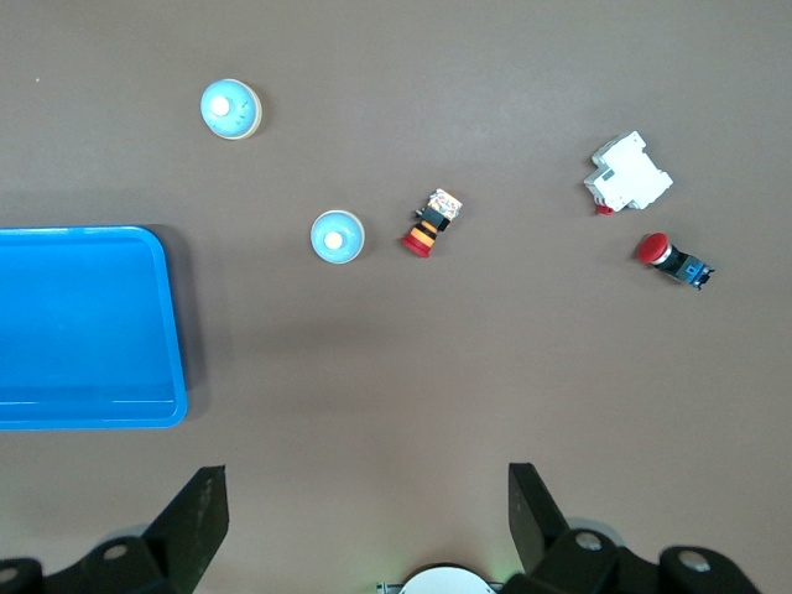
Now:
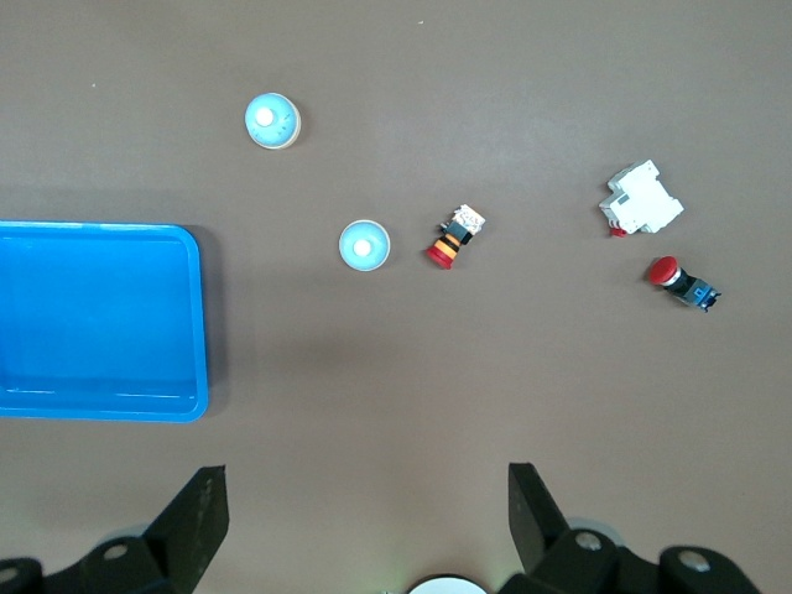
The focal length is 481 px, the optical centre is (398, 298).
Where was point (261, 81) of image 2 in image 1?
[216, 66]
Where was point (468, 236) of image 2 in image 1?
[445, 223]
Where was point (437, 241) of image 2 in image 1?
[413, 229]
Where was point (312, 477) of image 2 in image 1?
[300, 474]
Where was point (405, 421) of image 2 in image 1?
[391, 414]
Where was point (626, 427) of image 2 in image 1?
[619, 410]
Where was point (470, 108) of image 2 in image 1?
[441, 84]
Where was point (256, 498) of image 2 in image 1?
[246, 497]
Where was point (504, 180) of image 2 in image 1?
[481, 159]
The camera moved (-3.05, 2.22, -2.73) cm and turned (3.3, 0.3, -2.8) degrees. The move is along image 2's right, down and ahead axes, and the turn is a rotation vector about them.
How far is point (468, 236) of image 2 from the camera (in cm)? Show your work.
Match in image 1: (445, 223)
Lens distortion: small
With the camera's turn undone = (445, 223) rotated by (-3.3, -0.3, 2.8) degrees = (445, 253)
Parallax in x = 445 - 468 = -23 px
Pixels from centre = 445 - 398 = 47 px
Depth = (focal length * move right - pixels from centre * move ahead) / parallax = (481 * (-3.05) - 47 * (-2.73)) / (-23) = (-1467.05 - (-128.31)) / (-23) = -1338.74 / (-23) = 58.2 cm
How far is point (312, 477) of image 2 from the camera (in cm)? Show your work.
Match in image 1: (300, 474)
Lens distortion: small
With the camera's turn undone = (300, 474) rotated by (-3.3, -0.3, 2.8) degrees = (286, 501)
Parallax in x = 286 - 312 = -26 px
Pixels from centre = 286 - 398 = -112 px
Depth = (focal length * move right - pixels from centre * move ahead) / parallax = (481 * (-3.05) - (-112) * (-2.73)) / (-26) = (-1467.05 - 305.76) / (-26) = -1772.81 / (-26) = 68.2 cm
